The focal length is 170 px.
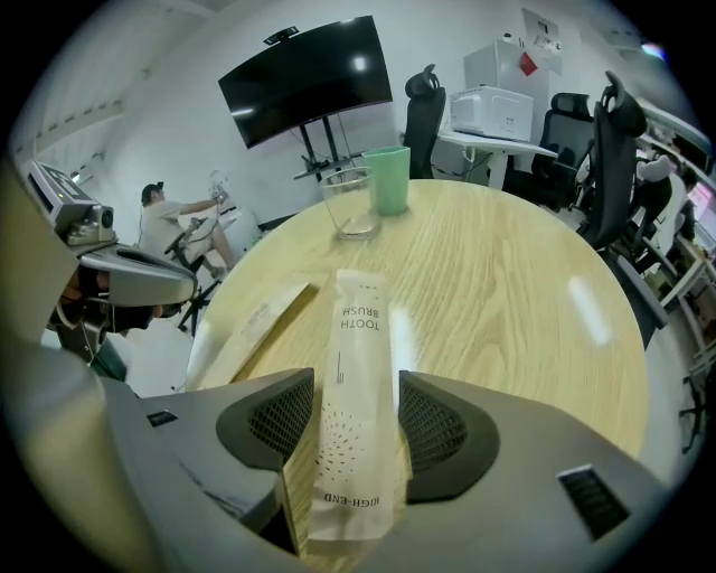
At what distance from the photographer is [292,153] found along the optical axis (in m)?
2.027

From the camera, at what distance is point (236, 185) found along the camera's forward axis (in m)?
2.328

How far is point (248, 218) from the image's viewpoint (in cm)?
267.7

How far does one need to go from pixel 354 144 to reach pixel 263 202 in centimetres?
178.9

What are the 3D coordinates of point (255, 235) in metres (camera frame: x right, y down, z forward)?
(-1.733, -1.032, 2.836)

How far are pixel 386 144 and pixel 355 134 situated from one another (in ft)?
1.490

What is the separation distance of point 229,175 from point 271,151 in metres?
0.889

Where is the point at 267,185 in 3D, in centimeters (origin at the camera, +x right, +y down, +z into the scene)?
(-134.1, -176.2, 238.4)

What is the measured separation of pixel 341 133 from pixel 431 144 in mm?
1693

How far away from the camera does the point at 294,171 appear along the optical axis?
7.349ft

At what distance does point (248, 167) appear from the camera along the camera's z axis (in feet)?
6.975

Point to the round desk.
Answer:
[503,279]

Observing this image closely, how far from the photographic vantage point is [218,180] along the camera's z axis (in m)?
2.226

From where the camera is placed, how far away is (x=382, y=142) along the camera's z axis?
1882 mm

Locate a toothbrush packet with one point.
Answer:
(358, 323)

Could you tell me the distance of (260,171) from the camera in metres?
2.204
